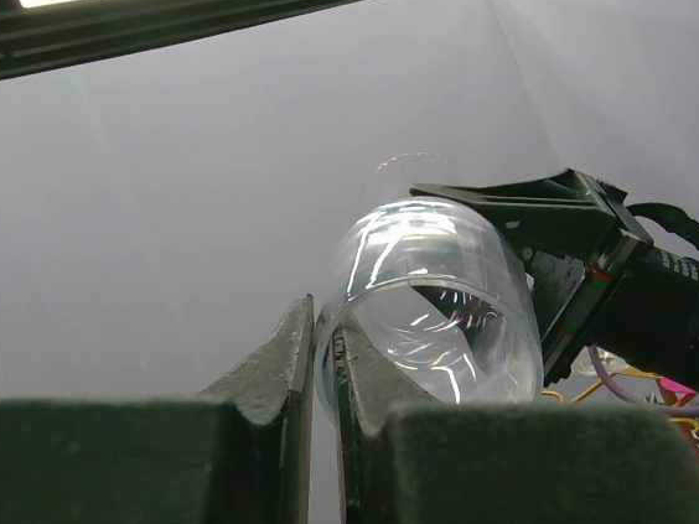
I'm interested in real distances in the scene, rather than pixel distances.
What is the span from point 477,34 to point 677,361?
934 mm

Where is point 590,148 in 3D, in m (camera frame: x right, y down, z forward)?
(0.469, -0.222, 0.957)

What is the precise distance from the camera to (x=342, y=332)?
12.1 cm

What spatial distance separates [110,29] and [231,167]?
7.377 feet

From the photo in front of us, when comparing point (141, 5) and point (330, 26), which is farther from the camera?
point (141, 5)

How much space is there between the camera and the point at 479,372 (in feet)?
0.489

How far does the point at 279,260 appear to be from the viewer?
0.792 m

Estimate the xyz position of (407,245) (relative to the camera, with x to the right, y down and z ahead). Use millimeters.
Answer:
(16, -5, 138)

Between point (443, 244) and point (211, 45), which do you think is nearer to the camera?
point (443, 244)

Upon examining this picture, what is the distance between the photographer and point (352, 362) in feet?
0.326

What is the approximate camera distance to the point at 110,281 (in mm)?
694

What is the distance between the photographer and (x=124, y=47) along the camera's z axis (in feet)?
8.667

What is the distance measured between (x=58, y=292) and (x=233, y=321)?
0.821 feet

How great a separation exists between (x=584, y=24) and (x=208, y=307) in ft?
2.649

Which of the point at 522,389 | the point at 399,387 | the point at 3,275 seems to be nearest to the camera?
the point at 399,387

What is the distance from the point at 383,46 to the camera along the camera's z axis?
913 millimetres

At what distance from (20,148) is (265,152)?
361 millimetres

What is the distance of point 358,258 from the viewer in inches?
5.59

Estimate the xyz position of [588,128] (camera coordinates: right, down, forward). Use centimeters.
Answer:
(45.8, -25.7, 94.3)

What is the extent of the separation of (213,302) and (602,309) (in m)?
0.622

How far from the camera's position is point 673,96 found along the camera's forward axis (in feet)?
2.587

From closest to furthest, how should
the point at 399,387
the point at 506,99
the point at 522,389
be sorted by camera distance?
1. the point at 399,387
2. the point at 522,389
3. the point at 506,99

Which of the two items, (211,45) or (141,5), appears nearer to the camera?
(211,45)
